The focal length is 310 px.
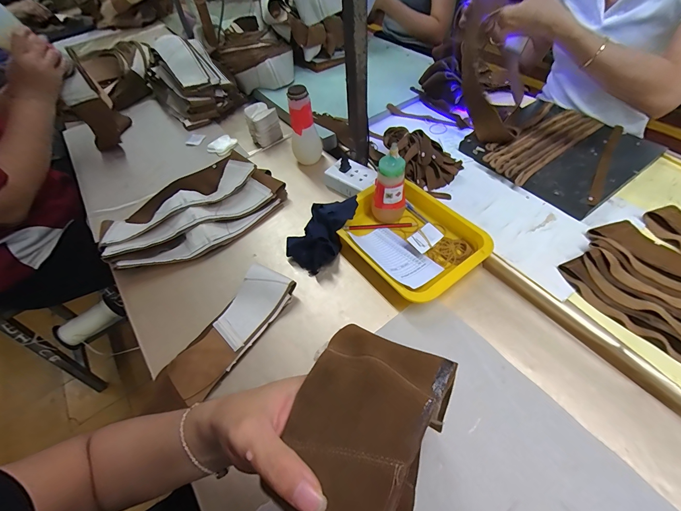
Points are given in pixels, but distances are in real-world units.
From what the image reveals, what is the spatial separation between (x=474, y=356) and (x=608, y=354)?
184 mm

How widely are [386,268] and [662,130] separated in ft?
7.361

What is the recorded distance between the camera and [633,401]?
1.302 ft

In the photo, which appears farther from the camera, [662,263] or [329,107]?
[329,107]

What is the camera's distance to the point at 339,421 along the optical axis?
0.182 m

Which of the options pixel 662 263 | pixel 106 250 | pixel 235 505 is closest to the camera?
pixel 235 505

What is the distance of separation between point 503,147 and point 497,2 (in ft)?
0.858

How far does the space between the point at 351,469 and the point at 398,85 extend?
1169 millimetres

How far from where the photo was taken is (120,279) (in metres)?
0.565

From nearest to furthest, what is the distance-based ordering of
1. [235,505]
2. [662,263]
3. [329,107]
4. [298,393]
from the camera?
[298,393] < [235,505] < [662,263] < [329,107]

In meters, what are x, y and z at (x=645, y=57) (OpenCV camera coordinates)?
(0.488, -0.317, 0.493)

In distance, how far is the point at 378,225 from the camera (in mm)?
612

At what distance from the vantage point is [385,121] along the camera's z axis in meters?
0.818

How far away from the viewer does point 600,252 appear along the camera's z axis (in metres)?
0.502

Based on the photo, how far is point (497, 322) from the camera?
473 mm

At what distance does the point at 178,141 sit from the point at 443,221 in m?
0.738

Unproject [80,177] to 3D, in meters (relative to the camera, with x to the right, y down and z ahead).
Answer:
(-0.689, -0.207, 0.818)

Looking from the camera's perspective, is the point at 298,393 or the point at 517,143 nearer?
the point at 298,393

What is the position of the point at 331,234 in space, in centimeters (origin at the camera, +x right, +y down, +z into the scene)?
(-1.7, -3.9, 56.0)

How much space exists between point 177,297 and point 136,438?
0.945 feet

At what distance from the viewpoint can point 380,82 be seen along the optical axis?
1065 millimetres

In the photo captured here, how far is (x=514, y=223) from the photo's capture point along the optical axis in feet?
1.909
